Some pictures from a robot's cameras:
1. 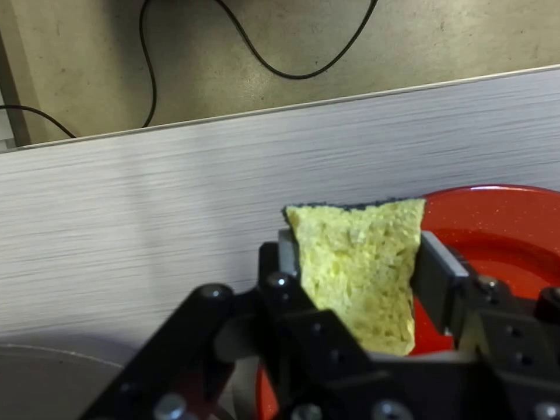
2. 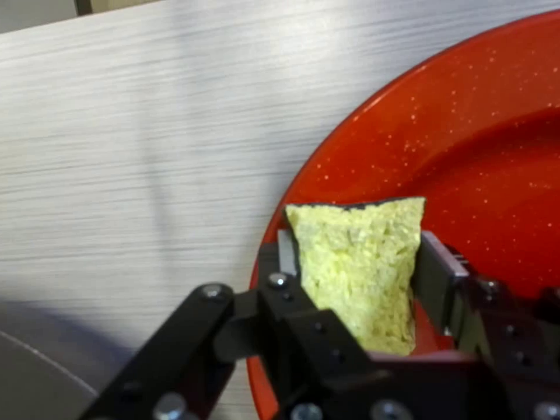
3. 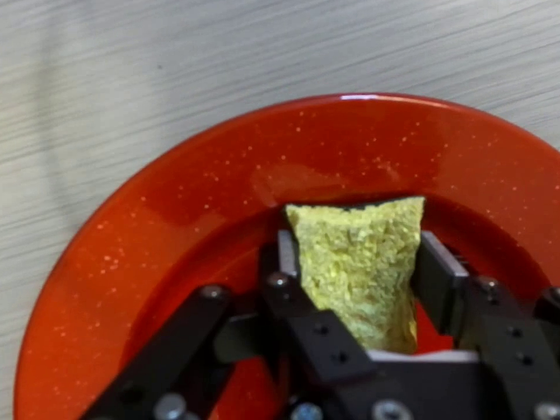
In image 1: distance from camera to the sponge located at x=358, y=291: 6.2 inches
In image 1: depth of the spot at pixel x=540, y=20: 43.1 inches
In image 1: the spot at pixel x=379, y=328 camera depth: 6.2 inches
